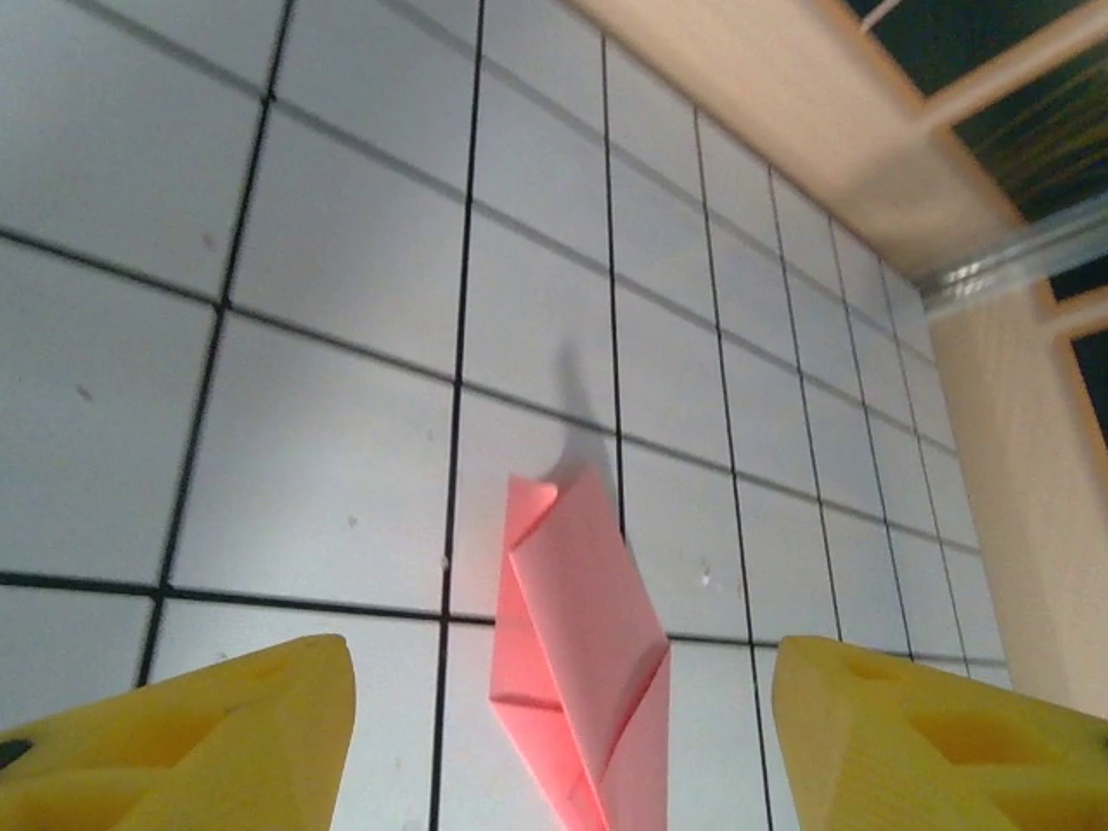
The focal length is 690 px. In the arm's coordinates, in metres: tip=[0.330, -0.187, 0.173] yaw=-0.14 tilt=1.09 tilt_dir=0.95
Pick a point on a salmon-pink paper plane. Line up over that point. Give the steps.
Salmon-pink paper plane: at (579, 693)
Going straight down, the gripper lands at: (201, 707)
Offset right in the picture ≈ 0.131 m
Offset up in the picture ≈ 0.009 m
Picture right, in the arm's axes = (cos(yaw), sin(yaw)) = (cos(-0.14), sin(-0.14)) = (0.990, -0.140)
Picture up, in the arm's axes = (-sin(yaw), cos(yaw)) = (0.140, 0.990)
Move = offset right × picture right + offset up × picture up = 0.131 × (0.990, -0.140) + 0.009 × (0.140, 0.990) = (0.131, -0.009) m
New position = tip + move = (0.330, -0.187) + (0.131, -0.009) = (0.461, -0.196) m
Length of the move = √(0.131² + (-0.009)²) = 0.131 m
Lined up before moving (within 0.02 m)? 0.131 ≥ 0.02, so no
